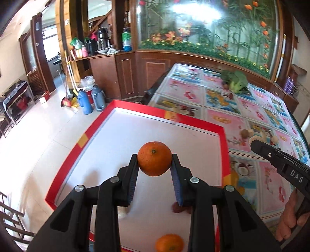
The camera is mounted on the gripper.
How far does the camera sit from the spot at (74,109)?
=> Approx. 161.4 cm
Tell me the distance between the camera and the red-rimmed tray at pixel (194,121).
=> Approx. 24.5 cm
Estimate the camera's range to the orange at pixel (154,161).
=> Approx. 9.8 cm
